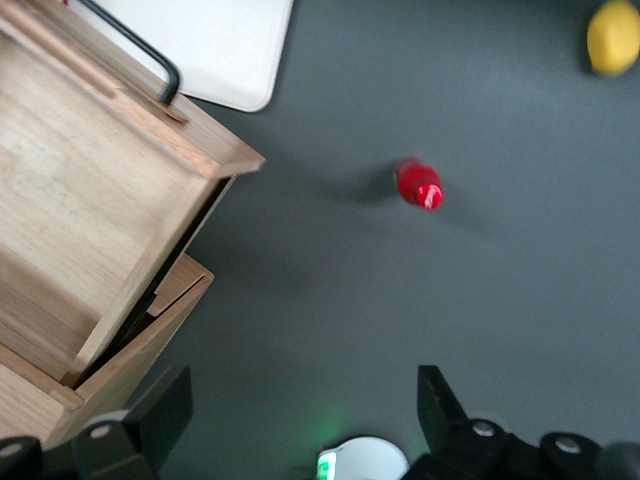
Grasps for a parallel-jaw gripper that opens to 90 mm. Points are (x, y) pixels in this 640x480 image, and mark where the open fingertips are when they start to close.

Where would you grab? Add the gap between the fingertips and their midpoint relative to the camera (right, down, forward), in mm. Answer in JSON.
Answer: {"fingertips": [[391, 191], [456, 185]], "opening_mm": 71, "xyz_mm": [109, -57, 427]}

